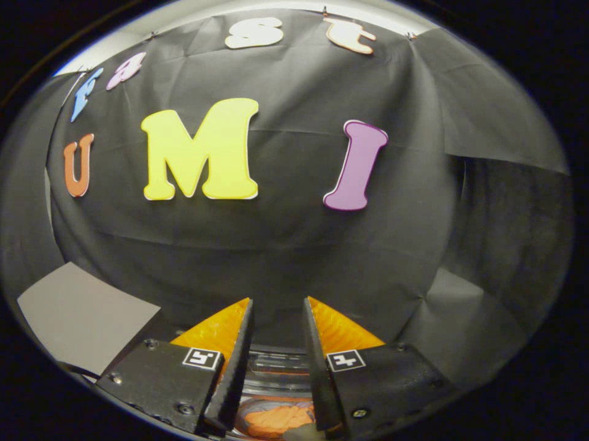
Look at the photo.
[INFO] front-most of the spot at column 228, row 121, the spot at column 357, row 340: the spot at column 357, row 340
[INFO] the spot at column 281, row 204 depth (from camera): 0.521 m
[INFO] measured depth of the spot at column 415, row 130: 0.435 m
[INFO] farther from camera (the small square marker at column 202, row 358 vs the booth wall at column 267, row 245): the booth wall
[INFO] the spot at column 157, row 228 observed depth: 0.524 m
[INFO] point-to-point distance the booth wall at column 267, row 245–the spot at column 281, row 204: 0.140 m
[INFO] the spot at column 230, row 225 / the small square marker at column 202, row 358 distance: 0.502 m
